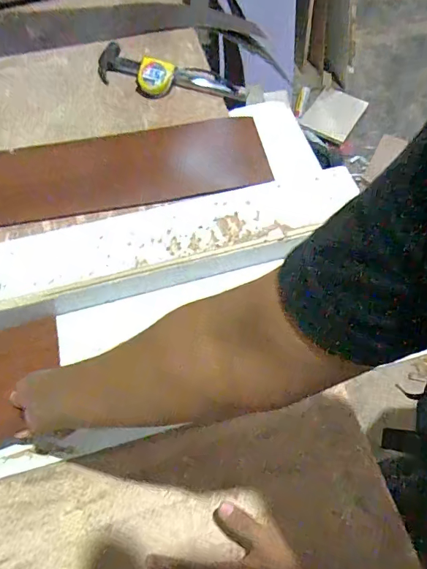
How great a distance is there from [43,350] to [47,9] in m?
0.897

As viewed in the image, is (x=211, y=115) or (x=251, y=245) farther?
(x=211, y=115)

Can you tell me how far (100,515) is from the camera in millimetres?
515

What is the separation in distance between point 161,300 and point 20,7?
915 millimetres

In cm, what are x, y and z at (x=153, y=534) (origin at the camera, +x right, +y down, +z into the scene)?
(-6.9, 28.8, 50.0)

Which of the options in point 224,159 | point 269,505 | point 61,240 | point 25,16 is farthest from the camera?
point 25,16

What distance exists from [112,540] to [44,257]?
407 millimetres

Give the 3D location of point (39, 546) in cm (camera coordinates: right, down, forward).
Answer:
(-20.1, 30.3, 50.2)

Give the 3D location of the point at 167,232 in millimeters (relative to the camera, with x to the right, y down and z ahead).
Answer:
(-72, -82, 683)

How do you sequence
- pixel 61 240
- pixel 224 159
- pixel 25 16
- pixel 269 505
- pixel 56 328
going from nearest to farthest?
pixel 269 505 → pixel 56 328 → pixel 61 240 → pixel 224 159 → pixel 25 16

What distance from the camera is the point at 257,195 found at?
72.5cm

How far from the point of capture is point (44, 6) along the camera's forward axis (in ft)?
3.482

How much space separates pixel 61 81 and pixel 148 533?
2.697ft

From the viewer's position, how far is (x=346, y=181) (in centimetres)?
79.6

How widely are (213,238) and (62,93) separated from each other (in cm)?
46.7

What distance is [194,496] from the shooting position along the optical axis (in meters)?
0.520

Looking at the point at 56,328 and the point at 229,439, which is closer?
the point at 229,439

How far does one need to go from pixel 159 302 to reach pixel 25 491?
0.294m

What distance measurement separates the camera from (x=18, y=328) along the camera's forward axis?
2.042ft

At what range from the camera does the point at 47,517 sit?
1.694 feet

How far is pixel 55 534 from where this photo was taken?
508 millimetres

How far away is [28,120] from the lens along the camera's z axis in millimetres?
840

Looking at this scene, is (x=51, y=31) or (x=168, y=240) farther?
(x=51, y=31)
